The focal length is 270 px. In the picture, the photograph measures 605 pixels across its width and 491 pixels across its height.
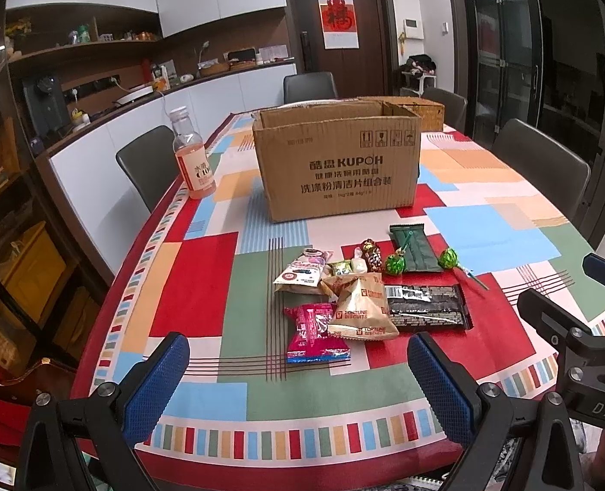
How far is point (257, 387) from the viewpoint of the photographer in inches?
8.45

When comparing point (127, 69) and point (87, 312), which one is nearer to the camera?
point (87, 312)

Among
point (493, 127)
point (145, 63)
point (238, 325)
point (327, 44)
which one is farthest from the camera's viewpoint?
point (327, 44)

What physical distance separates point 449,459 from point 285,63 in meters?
2.263

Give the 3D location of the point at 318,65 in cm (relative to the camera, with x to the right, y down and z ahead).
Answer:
(15.6, -172.2, 210.6)

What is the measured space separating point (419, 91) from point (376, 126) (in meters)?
2.155

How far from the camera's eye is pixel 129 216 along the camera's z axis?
104.5 cm

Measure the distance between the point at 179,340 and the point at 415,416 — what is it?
0.642 feet

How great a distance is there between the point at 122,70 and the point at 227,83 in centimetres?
89.7

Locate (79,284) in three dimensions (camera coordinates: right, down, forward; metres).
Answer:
(-0.997, 0.162, 0.867)

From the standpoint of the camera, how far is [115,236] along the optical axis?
92.9cm

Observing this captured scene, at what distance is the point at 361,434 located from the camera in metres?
0.171

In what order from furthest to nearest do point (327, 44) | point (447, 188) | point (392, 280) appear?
1. point (327, 44)
2. point (447, 188)
3. point (392, 280)

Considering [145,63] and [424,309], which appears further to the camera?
[145,63]

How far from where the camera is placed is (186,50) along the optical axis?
1.722 metres

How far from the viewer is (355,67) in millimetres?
2125

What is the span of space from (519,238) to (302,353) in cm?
37.3

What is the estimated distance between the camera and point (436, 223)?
0.365m

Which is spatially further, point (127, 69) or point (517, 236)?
point (127, 69)

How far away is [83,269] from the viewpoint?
0.845 meters

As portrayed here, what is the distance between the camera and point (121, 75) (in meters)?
1.353

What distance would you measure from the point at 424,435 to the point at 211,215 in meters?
0.449

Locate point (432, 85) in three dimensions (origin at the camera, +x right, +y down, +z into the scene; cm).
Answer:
(114.8, -143.0, 182.6)
